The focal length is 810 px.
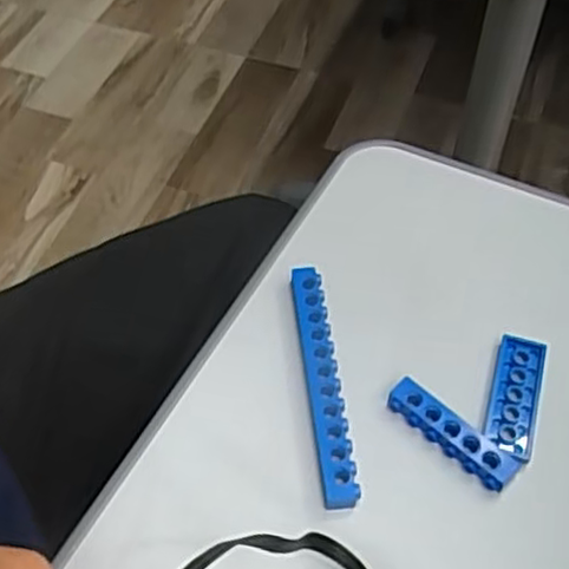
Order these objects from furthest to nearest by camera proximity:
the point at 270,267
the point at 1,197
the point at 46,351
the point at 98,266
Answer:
1. the point at 1,197
2. the point at 98,266
3. the point at 46,351
4. the point at 270,267

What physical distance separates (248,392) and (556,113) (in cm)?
110.8

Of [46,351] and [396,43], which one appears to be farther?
[396,43]

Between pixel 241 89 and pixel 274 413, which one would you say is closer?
pixel 274 413

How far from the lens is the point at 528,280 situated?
1.038 ft

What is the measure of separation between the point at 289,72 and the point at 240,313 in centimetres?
107.3

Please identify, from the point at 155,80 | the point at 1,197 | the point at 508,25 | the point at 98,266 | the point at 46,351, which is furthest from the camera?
the point at 155,80

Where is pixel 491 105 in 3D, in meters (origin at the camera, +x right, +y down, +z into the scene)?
(0.224, -0.194, 0.880)

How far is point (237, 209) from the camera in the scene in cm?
57.9

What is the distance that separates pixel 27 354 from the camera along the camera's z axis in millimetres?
480

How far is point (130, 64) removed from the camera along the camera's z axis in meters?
1.374

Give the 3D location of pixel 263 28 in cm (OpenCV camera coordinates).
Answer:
(-3.7, -46.3, 143.9)

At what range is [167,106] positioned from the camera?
127.2cm

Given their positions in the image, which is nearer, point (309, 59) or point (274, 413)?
point (274, 413)

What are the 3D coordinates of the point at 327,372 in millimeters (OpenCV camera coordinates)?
(15, 32, 294)

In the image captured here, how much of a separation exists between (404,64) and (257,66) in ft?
0.797

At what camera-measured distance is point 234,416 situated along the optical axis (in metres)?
0.290

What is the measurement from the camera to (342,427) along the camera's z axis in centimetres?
28.2

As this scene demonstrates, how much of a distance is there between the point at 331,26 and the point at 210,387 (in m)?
1.175

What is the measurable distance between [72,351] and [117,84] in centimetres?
97.0

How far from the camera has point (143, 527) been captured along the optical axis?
26.4cm

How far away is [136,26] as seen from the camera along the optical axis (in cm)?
145.1

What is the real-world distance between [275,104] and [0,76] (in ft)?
1.710
